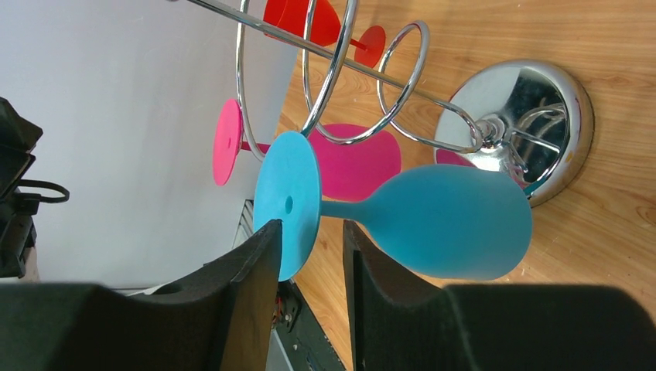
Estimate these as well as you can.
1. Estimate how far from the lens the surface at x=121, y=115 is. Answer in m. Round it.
about 0.71 metres
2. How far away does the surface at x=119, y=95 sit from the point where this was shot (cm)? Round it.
about 69 centimetres
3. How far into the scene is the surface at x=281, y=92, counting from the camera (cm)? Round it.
about 84 centimetres
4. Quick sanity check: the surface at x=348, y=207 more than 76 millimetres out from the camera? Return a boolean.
true
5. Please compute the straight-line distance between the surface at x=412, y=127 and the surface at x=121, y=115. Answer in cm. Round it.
about 62 centimetres
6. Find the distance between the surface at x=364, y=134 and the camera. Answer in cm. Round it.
about 23 centimetres
